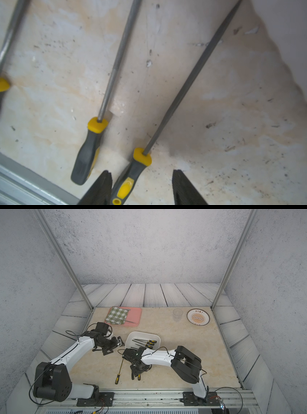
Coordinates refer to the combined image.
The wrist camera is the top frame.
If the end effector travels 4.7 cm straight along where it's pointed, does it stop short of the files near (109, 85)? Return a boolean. False
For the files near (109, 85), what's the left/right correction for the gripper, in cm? 2.5 cm left.
